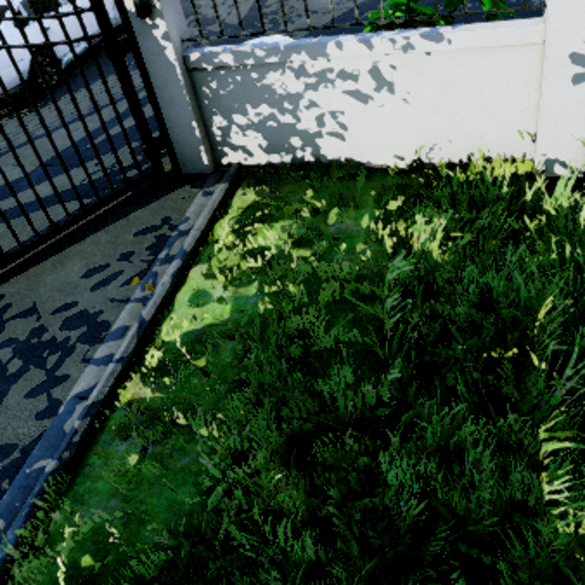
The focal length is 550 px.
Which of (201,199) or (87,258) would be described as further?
(201,199)

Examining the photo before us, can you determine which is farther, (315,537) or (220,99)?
(220,99)

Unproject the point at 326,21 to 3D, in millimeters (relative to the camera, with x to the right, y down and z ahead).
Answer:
(528, -4147, 7960)

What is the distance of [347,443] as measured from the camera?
3.19 meters

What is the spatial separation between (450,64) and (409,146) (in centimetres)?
83

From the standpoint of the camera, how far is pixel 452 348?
3685mm

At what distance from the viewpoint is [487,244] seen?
4074mm

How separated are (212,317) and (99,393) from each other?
36.4 inches

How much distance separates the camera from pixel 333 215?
4.78 meters

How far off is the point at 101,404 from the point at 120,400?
0.41ft

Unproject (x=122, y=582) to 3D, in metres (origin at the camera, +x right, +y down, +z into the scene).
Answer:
(-0.82, 1.34, 2.86)

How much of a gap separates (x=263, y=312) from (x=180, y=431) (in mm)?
1021

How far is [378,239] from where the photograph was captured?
4.47 metres

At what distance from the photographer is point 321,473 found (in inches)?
124

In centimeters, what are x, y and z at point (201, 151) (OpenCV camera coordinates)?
(-92, -142, 535)

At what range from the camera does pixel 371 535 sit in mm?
2945

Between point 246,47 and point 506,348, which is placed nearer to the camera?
point 506,348

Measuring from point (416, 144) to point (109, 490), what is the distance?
3.55m

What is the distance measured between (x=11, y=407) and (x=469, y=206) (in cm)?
374

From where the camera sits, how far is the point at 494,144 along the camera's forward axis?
4.65 m

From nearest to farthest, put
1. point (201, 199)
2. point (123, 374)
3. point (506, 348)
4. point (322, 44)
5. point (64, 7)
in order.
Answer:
point (506, 348), point (123, 374), point (322, 44), point (201, 199), point (64, 7)

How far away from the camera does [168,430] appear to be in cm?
360

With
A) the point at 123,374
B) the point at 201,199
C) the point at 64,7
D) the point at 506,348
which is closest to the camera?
the point at 506,348
